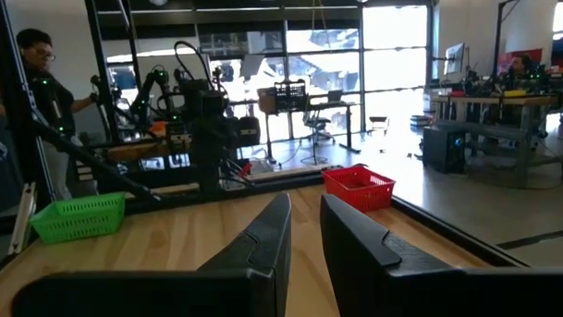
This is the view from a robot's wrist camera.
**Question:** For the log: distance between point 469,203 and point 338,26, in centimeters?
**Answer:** Roughly 312.9 cm

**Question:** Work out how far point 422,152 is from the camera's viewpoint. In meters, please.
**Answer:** Roughly 3.657 m

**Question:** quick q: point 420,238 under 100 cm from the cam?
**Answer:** Yes

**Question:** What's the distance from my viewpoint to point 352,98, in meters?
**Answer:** Roughly 4.672 m

